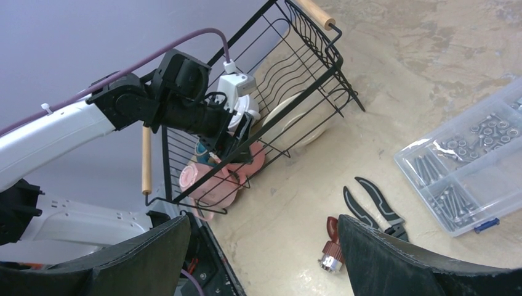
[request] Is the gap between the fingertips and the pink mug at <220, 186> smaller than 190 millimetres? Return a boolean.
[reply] false
